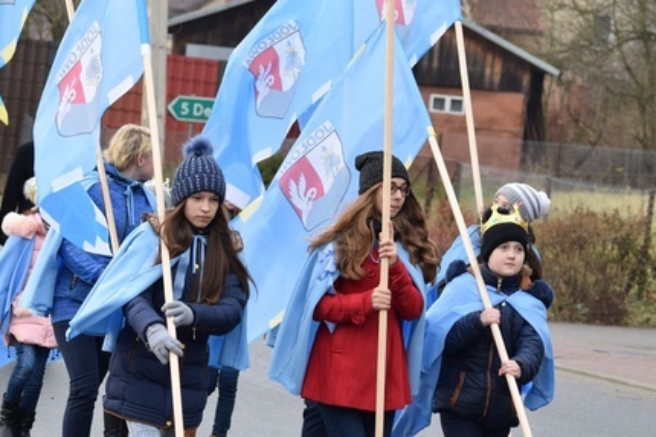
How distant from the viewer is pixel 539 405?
7136 millimetres

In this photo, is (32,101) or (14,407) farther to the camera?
(32,101)

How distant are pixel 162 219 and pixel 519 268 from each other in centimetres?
153

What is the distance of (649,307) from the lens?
754 inches

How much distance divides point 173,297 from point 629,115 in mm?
39194

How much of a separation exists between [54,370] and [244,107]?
133 inches

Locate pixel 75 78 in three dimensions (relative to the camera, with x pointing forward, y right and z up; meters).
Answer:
(7.58, -1.20, 0.66)

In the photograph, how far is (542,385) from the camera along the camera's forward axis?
7067mm

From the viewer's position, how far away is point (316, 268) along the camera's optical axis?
6.57 metres

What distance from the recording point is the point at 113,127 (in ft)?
119

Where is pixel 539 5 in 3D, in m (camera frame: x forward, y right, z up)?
(43.02, 5.70, 5.74)

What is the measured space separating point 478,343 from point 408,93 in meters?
1.49

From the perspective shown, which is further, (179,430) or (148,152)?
(148,152)

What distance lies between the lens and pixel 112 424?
341 inches

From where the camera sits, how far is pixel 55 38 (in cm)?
4769

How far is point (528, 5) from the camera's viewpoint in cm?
5501

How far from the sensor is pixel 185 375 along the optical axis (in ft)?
21.1

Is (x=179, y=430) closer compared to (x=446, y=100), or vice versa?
(x=179, y=430)

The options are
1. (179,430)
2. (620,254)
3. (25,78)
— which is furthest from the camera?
(25,78)

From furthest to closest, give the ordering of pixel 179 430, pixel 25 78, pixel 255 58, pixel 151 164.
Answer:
pixel 25 78, pixel 255 58, pixel 151 164, pixel 179 430

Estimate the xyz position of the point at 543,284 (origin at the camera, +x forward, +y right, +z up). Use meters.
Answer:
(6.97, 0.94, -0.29)

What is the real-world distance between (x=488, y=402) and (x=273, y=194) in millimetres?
1662

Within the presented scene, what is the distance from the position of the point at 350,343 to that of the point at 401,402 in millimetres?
317
